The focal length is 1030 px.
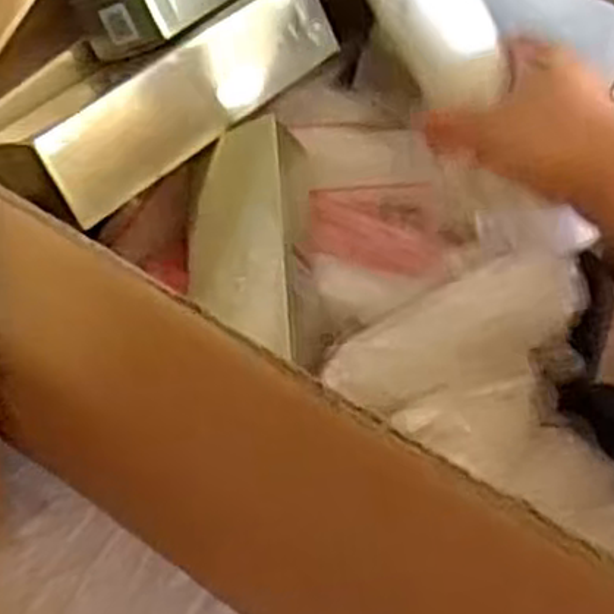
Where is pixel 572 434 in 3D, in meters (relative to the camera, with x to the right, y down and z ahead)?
(0.125, 0.060, 0.488)

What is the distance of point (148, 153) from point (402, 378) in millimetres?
207

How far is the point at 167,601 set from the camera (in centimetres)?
52.7

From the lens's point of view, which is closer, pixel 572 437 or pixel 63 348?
pixel 63 348

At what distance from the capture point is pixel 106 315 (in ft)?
1.259

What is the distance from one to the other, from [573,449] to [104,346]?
8.67 inches

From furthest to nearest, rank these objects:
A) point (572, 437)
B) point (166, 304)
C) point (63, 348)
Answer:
1. point (572, 437)
2. point (63, 348)
3. point (166, 304)

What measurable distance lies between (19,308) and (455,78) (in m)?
0.218

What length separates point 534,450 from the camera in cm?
46.5

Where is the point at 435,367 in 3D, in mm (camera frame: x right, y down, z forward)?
(55, 25, 441)

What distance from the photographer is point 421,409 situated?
434 mm

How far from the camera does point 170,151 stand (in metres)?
0.571

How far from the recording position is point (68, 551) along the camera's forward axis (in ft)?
1.803

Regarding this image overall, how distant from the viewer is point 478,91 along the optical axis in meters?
0.466

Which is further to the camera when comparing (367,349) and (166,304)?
(367,349)

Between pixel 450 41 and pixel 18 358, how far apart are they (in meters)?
0.241

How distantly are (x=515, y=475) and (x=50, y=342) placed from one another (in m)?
0.204

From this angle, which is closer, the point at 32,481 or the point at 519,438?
the point at 519,438

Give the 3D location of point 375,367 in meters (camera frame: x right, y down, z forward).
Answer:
(0.030, 0.026, 0.448)

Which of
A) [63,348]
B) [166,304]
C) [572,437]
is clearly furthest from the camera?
[572,437]

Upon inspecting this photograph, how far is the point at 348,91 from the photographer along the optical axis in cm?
62.7

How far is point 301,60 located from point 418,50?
0.154 metres

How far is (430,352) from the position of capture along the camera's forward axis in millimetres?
442
